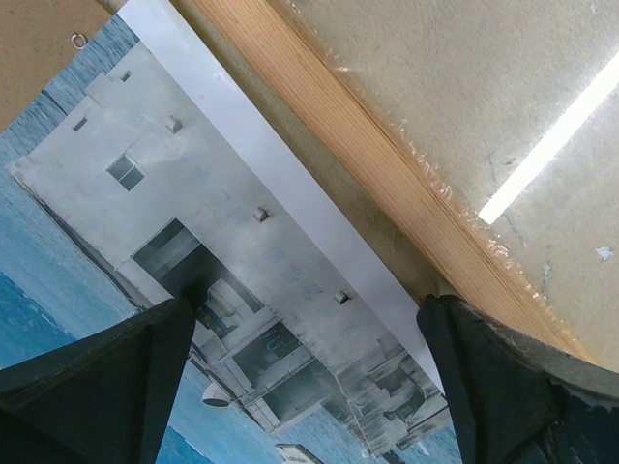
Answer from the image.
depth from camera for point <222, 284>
The camera is 15.0 cm from point <222, 284>.
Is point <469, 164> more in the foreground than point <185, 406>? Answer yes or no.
Yes
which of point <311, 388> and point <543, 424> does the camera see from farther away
Point <311, 388> is further away.
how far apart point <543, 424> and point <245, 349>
Around 10.8 cm, point to point.
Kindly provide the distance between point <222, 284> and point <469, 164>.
I get 9.5 cm.
